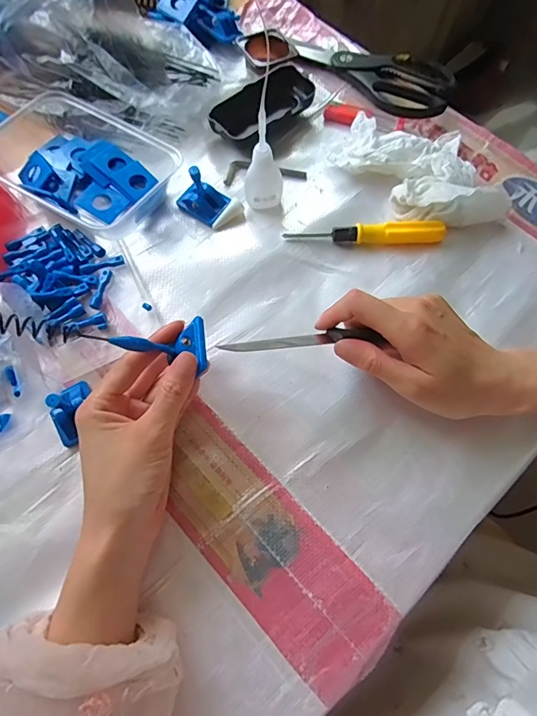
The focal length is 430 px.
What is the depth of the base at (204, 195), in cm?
38.4
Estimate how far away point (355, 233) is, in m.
0.372
